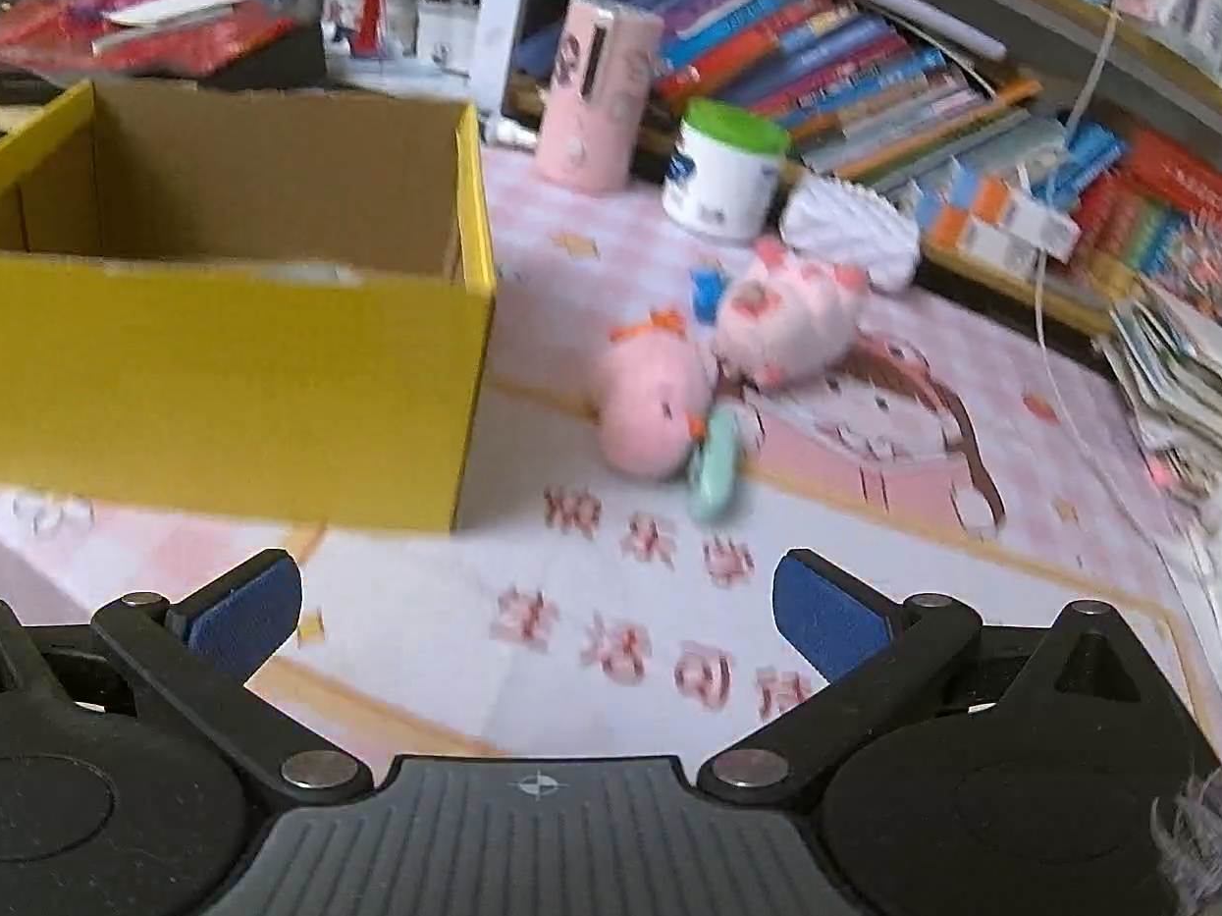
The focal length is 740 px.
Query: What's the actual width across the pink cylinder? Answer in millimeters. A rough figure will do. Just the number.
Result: 83
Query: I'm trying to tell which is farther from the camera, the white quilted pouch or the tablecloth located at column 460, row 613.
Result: white quilted pouch
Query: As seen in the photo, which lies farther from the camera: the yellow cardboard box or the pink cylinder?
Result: pink cylinder
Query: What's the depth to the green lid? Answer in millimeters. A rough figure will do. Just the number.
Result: 549
